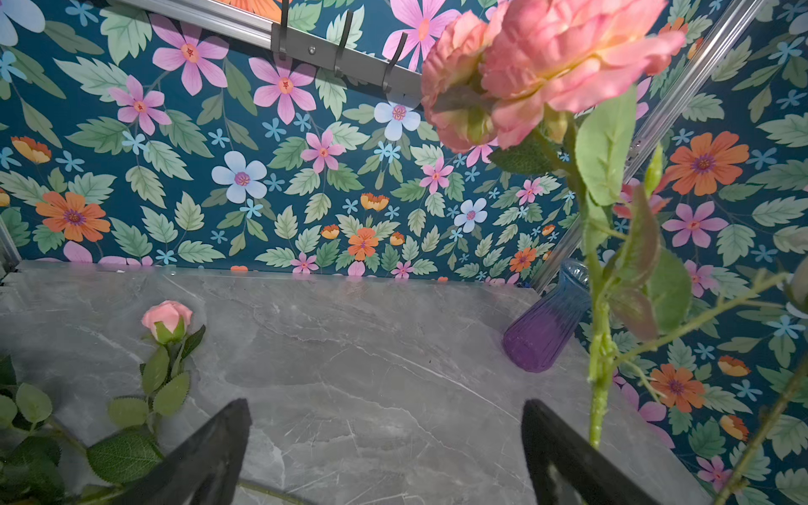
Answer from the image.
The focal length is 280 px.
<question>How far back from the lens is the frilly pink bloom? Give it in cm. Tell me briefly.</question>
<answer>11.6 centimeters from the camera.</answer>
<question>how much do i slide the jaws over and up or down so they're lined up on the frilly pink bloom
Give it in cm. Tell me briefly.</question>
<answer>Translate 6.5 centimeters right and 10.1 centimeters up.</answer>
